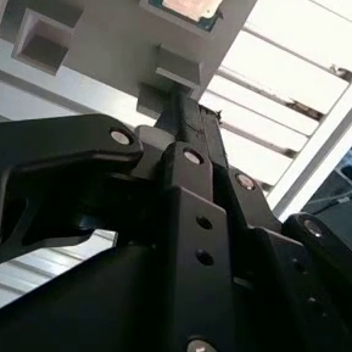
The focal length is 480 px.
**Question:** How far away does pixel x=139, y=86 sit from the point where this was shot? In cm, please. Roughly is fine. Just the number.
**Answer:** 37

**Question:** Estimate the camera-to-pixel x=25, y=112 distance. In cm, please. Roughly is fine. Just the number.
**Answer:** 39

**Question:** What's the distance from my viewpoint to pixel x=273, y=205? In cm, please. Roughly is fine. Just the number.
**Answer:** 44

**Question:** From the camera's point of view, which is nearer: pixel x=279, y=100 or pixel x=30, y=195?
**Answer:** pixel x=30, y=195

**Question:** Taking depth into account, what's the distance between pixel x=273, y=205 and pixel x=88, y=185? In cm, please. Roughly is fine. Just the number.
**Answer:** 36

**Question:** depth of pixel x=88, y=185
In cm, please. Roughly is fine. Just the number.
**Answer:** 10

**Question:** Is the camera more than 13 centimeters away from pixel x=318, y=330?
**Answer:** No

